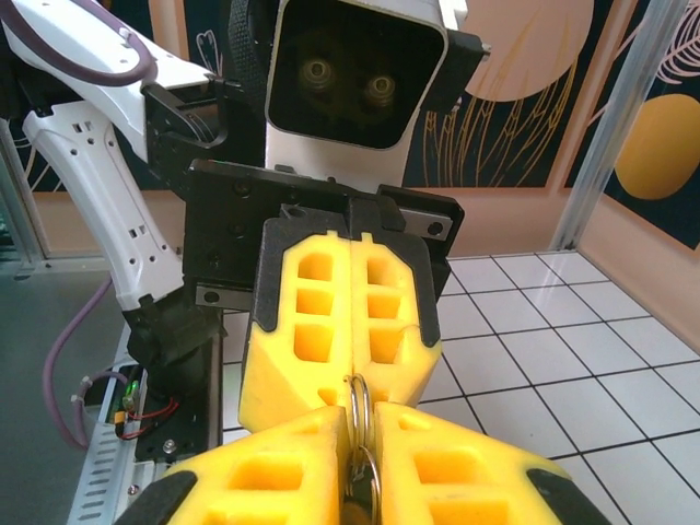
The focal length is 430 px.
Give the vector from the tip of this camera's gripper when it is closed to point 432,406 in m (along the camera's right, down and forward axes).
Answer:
(0.100, 0.138, 0.440)

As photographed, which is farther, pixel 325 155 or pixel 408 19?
pixel 325 155

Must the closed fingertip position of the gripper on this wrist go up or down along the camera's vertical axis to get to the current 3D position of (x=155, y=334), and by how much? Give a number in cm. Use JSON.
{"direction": "down", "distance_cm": 3.1}

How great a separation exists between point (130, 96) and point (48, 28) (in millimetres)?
98

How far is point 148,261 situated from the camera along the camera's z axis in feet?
1.367

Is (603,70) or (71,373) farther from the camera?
(603,70)

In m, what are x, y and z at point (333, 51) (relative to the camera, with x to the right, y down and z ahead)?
(-0.004, -0.056, 0.111)

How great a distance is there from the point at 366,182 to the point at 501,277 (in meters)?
0.672

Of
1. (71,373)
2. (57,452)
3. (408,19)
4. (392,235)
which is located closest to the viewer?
(408,19)

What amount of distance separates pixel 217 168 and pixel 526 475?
11.8cm

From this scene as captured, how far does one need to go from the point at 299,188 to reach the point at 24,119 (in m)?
0.362

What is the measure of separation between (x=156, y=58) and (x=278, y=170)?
219mm

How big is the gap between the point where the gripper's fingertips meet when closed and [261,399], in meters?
0.027

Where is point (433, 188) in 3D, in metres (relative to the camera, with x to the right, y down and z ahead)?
(0.157, -0.147, 0.810)

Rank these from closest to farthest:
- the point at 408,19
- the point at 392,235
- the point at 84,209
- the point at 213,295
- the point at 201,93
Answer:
the point at 408,19
the point at 392,235
the point at 213,295
the point at 201,93
the point at 84,209

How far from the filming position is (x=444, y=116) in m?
0.737

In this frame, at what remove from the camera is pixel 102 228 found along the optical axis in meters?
0.397

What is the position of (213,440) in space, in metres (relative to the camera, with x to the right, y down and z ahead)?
(-0.148, 0.188, 0.467)

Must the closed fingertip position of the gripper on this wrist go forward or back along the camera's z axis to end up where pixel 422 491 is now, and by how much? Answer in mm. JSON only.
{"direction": "back", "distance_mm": 35}

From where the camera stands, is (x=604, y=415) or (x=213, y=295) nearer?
(x=213, y=295)

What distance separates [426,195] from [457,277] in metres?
0.623

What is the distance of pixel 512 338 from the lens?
64.8 cm

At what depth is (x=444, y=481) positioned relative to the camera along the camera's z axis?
72 millimetres

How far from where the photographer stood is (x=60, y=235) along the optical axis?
697mm

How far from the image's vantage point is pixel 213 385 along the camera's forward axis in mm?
522

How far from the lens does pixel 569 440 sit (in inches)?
20.02

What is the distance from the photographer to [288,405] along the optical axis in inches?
3.96
